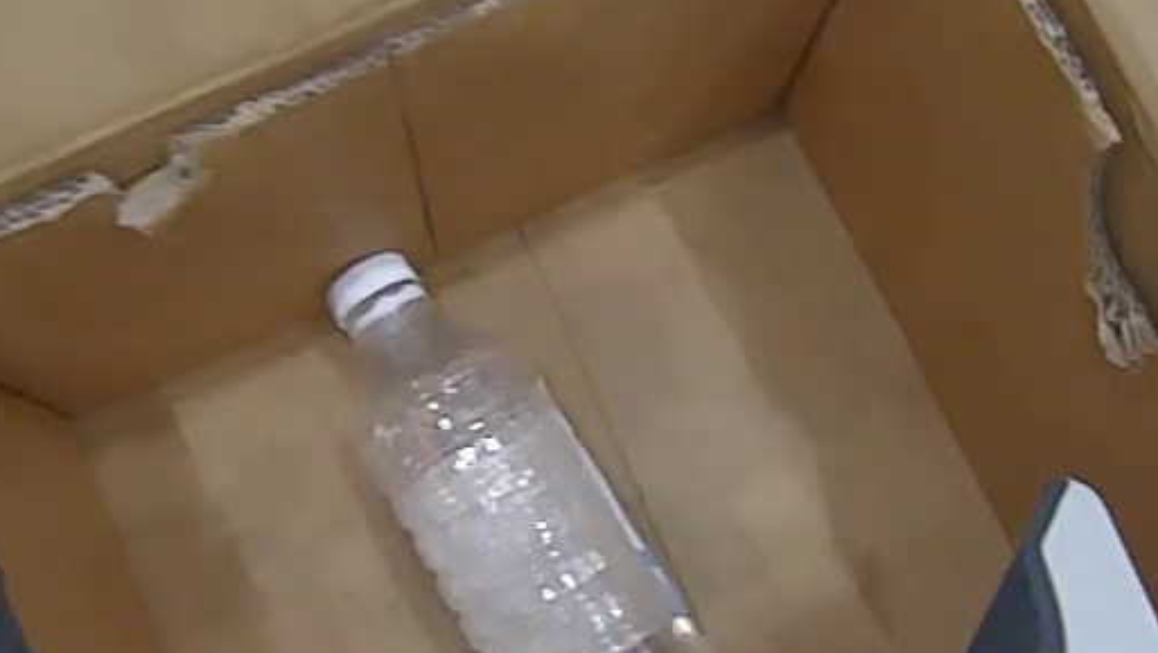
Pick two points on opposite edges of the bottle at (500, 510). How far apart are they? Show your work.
Actual size ≈ 6.7 cm
Endpoints: (420, 560), (591, 454)
Size in the image = √((591 − 420)² + (560 − 454)²) = 201 px
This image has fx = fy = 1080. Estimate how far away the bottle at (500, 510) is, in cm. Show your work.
Distance from the camera = focal length × actual size ÷ size in the image = 1080 × 6.7 ÷ 201 = 36.0 cm
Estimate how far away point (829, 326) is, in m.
0.40
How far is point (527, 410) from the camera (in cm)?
35.5
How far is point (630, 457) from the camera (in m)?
0.40
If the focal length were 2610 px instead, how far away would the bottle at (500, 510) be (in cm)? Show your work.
Distance from the camera = focal length × actual size ÷ size in the image = 2610 × 6.7 ÷ 201 = 87.0 cm
